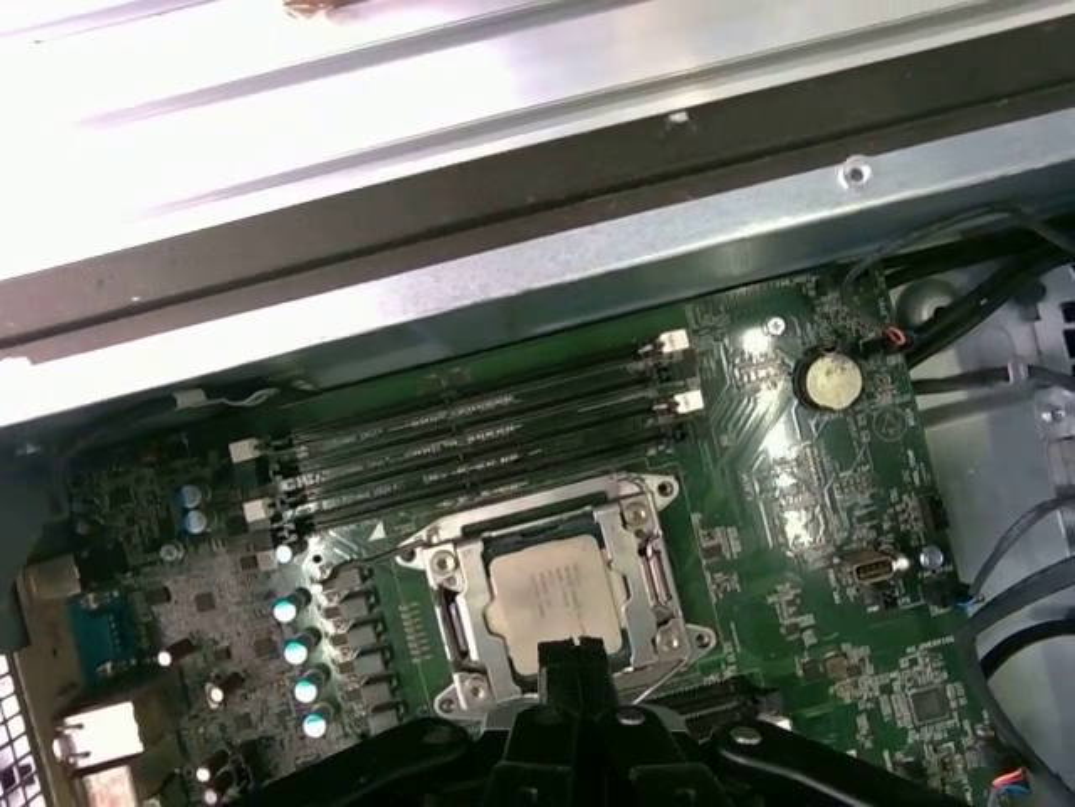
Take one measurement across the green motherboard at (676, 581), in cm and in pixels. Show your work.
Physical span ≈ 27.7 cm
Endpoints: (181, 681), (945, 527)
Span in the image = √((945 - 181)² + (681 - 527)²) = 779 px
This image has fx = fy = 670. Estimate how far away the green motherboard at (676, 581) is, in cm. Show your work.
Distance = focal length · physical span / span in the image = 670 · 27.7 / 779 = 23.8 cm
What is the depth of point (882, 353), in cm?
23.7
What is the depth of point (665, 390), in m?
0.23
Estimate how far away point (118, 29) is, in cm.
25.8
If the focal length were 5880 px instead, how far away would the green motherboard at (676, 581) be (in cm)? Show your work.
Distance = focal length · physical span / span in the image = 5880 · 27.7 / 779 = 209.1 cm
